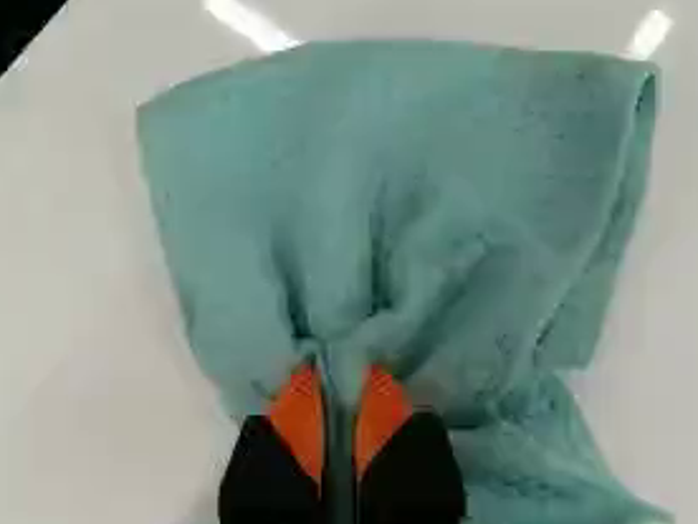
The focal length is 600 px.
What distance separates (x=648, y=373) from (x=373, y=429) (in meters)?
0.12

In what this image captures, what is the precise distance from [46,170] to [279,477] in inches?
6.31

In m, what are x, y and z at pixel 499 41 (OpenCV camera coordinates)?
(0.058, -0.086, 0.244)

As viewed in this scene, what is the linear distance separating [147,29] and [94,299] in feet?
0.35

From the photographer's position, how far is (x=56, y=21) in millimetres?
239

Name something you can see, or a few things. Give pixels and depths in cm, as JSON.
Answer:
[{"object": "green towel", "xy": [385, 163], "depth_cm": 20.0}]

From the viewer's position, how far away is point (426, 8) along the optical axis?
0.25 meters

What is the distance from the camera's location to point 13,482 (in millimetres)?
198

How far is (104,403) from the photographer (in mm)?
205

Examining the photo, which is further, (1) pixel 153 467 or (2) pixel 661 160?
(2) pixel 661 160

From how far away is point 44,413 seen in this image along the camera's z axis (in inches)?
8.00

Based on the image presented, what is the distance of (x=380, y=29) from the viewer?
24.3 cm

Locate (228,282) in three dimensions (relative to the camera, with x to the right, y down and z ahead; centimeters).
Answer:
(-3.9, 0.7, 19.1)

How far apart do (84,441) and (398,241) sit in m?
0.13

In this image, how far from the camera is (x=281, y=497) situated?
12.1 cm

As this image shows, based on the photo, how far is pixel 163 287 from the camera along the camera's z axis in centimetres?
21.5

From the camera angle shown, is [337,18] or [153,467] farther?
[337,18]
